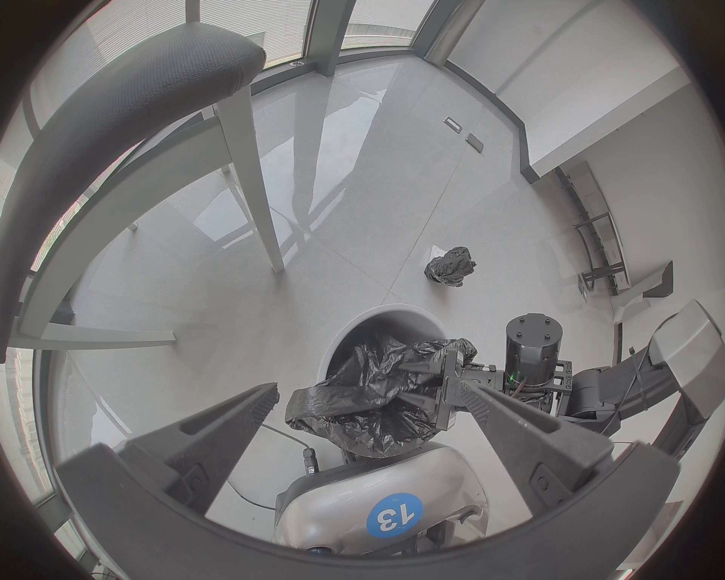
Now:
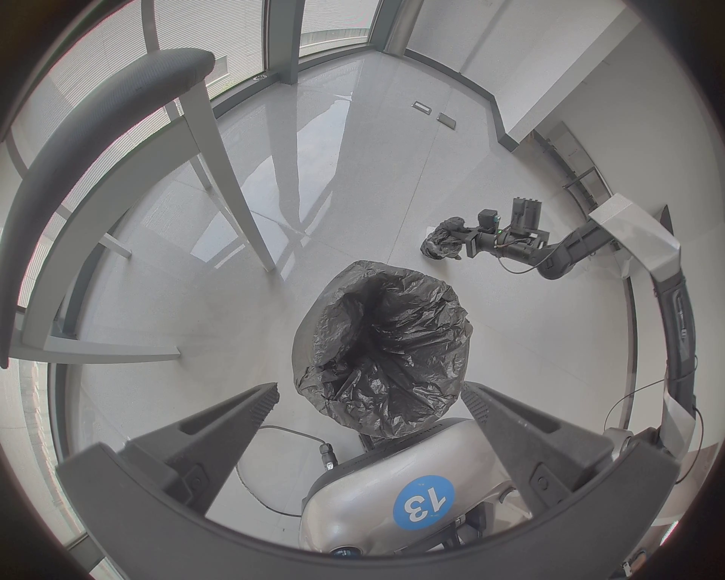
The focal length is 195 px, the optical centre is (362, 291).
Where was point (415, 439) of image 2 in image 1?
[395, 459]
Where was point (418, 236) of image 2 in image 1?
[424, 257]
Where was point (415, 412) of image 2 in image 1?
[402, 434]
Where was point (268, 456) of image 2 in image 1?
[250, 450]
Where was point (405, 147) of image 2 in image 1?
[430, 163]
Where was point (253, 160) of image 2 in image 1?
[276, 149]
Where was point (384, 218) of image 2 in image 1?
[397, 234]
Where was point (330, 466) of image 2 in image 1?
[311, 470]
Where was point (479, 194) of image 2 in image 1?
[492, 223]
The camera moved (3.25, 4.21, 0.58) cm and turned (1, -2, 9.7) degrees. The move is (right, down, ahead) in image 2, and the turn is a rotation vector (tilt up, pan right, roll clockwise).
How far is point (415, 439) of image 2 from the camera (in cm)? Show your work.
In image 1: (395, 459)
Lens distortion: too large to triangulate
Estimated depth ≈ 26.2 cm
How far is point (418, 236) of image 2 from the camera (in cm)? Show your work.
In image 1: (424, 257)
Lens distortion: small
Corrected for the turn = (424, 257) rotated by (-1, 2, -9.7) degrees = (425, 250)
Disparity in y = 250 − 236 = 14 px
Pixels from centre = 250 − 291 = -41 px
Depth = (focal length × move down − pixels from centre × move ahead) ÷ disparity = (195 × 4.21 − (-41) × 0.58) ÷ 14 = (820.95 − (-23.78)) ÷ 14 = 844.73 ÷ 14 = 60.3 cm
